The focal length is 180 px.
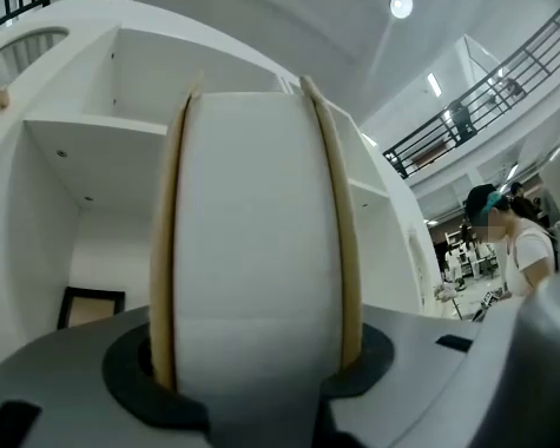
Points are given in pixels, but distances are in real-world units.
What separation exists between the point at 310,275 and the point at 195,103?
0.306 ft

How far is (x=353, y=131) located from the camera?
1.709 ft

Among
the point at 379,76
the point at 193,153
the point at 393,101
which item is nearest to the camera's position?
the point at 193,153

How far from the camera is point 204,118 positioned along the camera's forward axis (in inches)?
2.68

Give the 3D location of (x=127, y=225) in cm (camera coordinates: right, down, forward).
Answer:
(-29.7, 0.8, 27.2)

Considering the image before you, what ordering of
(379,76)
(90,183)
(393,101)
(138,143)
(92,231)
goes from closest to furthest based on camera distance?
(138,143) < (90,183) < (92,231) < (379,76) < (393,101)

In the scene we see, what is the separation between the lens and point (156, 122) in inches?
13.96

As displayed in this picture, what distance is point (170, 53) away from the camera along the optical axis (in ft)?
0.77

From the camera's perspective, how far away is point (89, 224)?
0.730ft

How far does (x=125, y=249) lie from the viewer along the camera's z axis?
0.26 m

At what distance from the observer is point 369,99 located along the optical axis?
130.35 inches

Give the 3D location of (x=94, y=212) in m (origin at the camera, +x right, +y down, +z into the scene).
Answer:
(-0.358, -0.016, 0.234)

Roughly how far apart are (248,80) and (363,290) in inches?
24.60

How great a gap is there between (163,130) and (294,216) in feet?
0.57

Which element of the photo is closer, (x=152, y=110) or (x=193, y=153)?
(x=193, y=153)

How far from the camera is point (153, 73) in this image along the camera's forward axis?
257mm

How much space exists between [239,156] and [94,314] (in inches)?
13.70

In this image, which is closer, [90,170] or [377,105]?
[90,170]

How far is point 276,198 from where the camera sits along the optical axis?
6.8 cm

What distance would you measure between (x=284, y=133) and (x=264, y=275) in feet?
0.20

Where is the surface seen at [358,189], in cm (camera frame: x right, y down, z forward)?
(16.6, -7.0, 36.4)

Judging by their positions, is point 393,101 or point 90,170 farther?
point 393,101

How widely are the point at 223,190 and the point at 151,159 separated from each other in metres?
0.18
